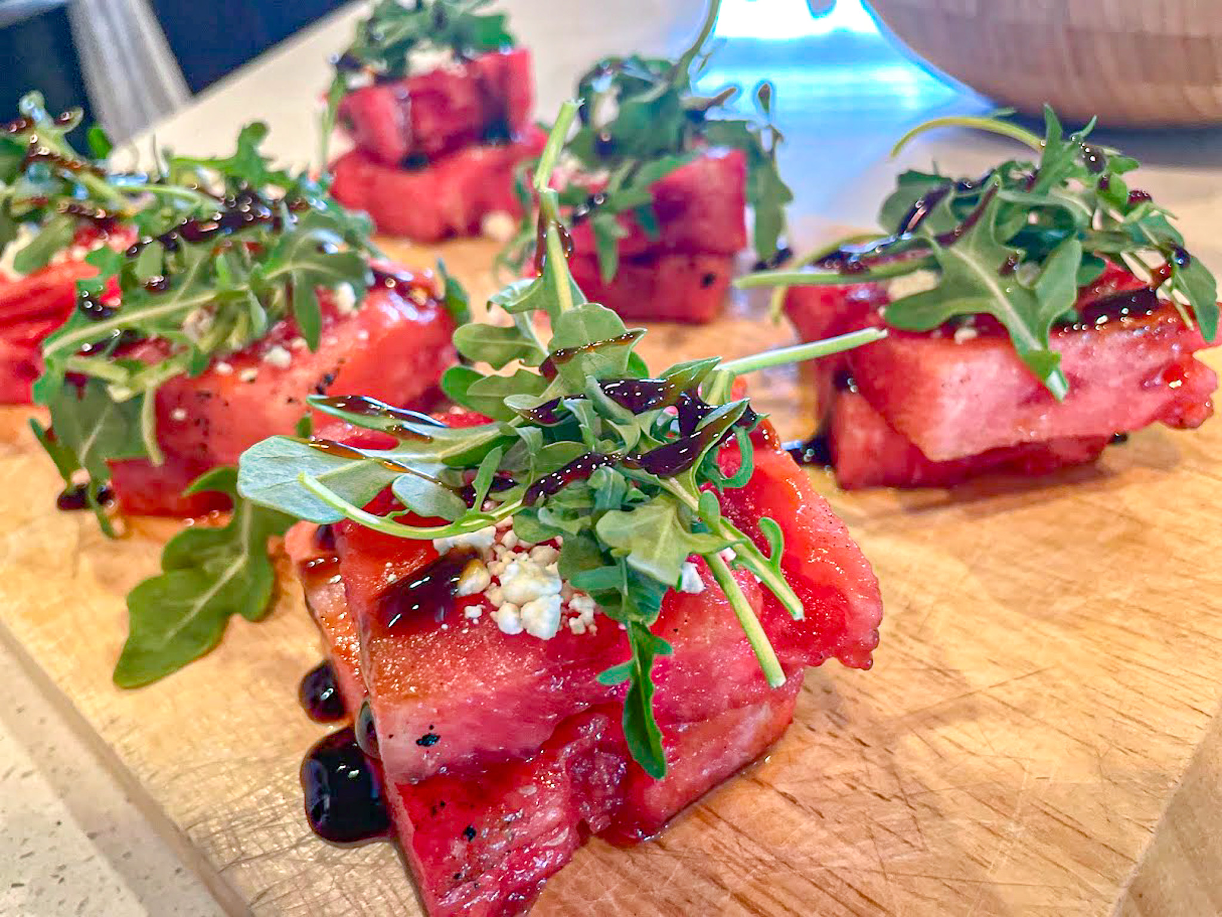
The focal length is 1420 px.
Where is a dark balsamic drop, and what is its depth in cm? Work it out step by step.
Position in the image: (343, 791)
Endpoints: (326, 736), (360, 843)
Size in pixels = √((360 − 326)² + (843 − 736)²) = 112 px
Actual size ≈ 1.6 cm
Distance from the camera = focal length × actual size ÷ size in pixels = 1420 × 1.6 ÷ 112 = 20.3 cm
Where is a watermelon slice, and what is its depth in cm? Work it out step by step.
Position in the image: (577, 659)
Endpoints: (368, 689), (874, 582)
Size in pixels = √((874 − 368)² + (689 − 582)²) = 517 px
Actual size ≈ 6.7 cm
Distance from the camera = focal length × actual size ÷ size in pixels = 1420 × 6.7 ÷ 517 = 18.4 cm
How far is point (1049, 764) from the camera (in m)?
0.195
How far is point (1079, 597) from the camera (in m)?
0.219
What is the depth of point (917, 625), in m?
0.219
